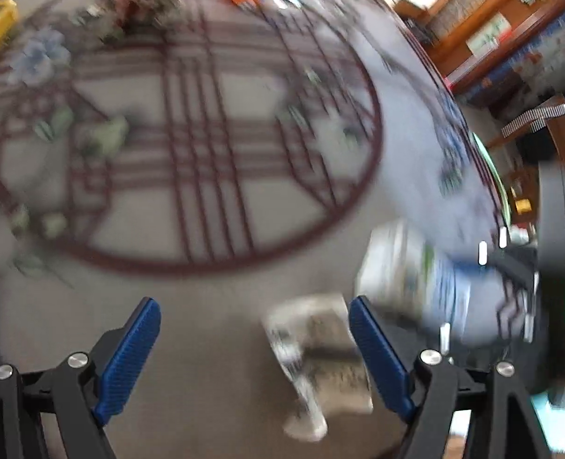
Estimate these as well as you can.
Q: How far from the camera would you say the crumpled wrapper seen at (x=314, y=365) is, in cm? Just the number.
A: 15.5
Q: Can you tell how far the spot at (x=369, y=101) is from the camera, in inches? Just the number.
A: 11.6
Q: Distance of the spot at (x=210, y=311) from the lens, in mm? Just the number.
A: 172
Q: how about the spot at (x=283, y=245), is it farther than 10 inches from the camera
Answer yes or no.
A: No
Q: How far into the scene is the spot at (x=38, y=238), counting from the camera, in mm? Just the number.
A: 137
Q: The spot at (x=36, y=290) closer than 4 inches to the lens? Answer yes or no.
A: No
